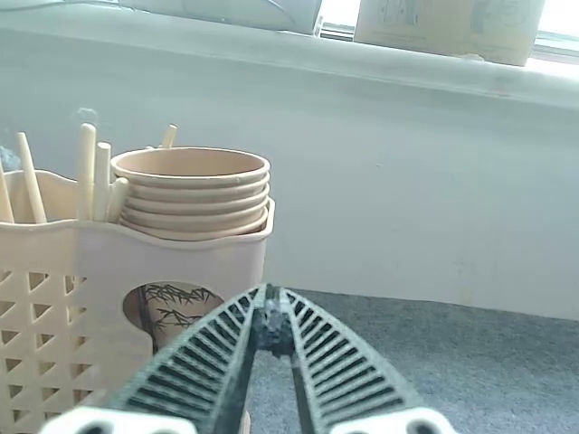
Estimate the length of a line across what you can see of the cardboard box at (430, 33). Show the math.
Real size ≈ 17.8 cm
Endpoints: (355, 33), (536, 33)
Size in the image = 536 - 355 = 181 px
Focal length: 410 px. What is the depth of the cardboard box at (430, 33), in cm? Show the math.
Depth = focal length · real size / size in the image = 410 · 17.8 / 181 = 40.3 cm
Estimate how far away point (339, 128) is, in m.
0.431
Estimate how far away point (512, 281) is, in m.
0.478
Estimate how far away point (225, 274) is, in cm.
18.2
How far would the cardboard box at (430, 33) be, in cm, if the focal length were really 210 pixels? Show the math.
Depth = focal length · real size / size in the image = 210 · 17.8 / 181 = 20.7 cm
